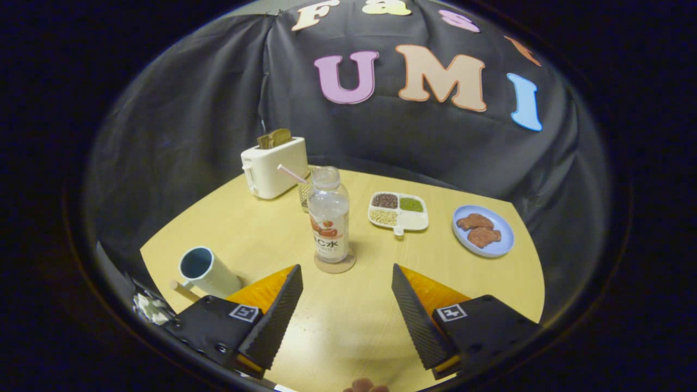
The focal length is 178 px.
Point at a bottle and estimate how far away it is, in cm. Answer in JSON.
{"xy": [328, 215], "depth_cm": 24.8}
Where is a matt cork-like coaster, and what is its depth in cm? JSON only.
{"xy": [335, 268], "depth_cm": 32.7}
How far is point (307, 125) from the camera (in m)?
0.794
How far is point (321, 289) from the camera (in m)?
0.290
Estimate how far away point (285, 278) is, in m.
0.113
